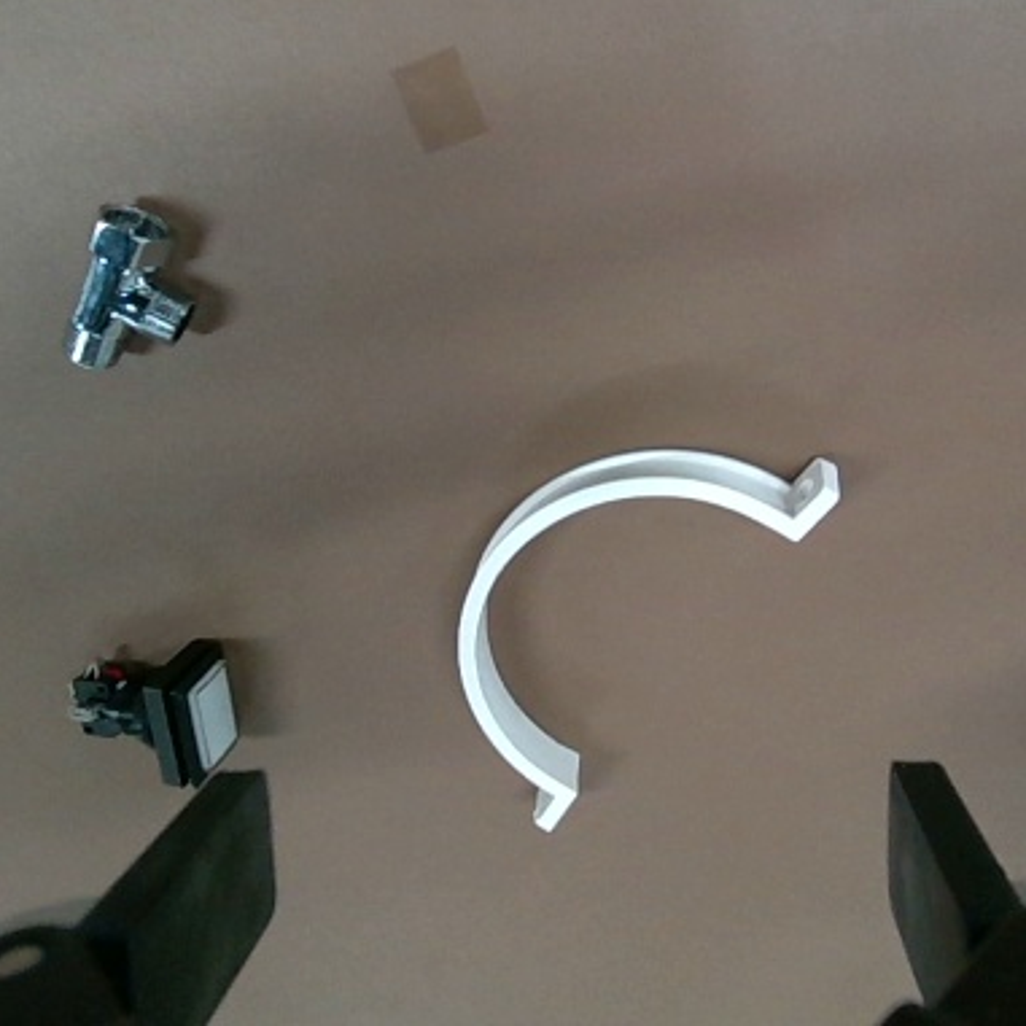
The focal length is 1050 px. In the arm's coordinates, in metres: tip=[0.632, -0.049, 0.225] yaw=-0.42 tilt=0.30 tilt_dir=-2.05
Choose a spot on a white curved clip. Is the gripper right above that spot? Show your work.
White curved clip: pixel (480, 636)
Spot straight below the gripper: (633, 320)
Error right in the image: about -0.064 m
Error up in the image: about -0.128 m
Image right, in the arm's axes = (cos(yaw), sin(yaw)) = (cos(-0.42), sin(-0.42)) = (0.913, -0.408)
Image up, in the arm's axes = (-sin(yaw), cos(yaw)) = (0.408, 0.913)
Move = error right * image right + error up * image up = -0.064 * (0.913, -0.408) + (-0.128) * (0.408, 0.913) = (-0.111, -0.091) m
Goal = tip + move = (0.632, -0.049) + (-0.111, -0.091) = (0.521, -0.140) m
Length of the move = sqrt((-0.111)^2 + (-0.091)^2) = 0.144 m
Lined up (within 0.02 m)? 0.144 >= 0.02, so no
